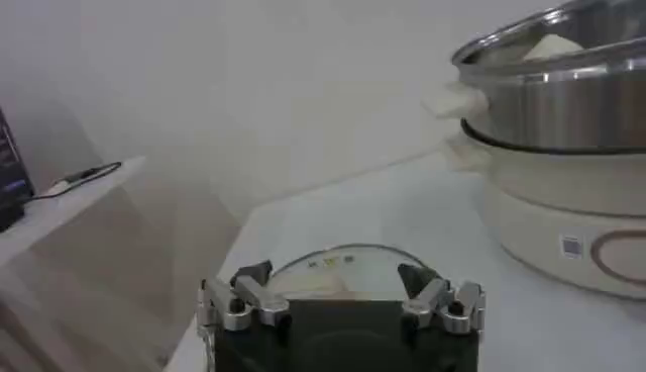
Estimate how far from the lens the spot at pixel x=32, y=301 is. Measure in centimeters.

The depth is 102.1 cm.

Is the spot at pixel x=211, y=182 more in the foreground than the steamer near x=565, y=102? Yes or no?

No

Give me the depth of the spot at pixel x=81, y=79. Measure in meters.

Roughly 0.694 m.

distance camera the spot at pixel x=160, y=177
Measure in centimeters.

78.3 cm.

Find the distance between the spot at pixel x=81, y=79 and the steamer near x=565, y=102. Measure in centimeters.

I get 83.5 cm.

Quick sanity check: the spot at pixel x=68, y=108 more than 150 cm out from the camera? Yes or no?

No

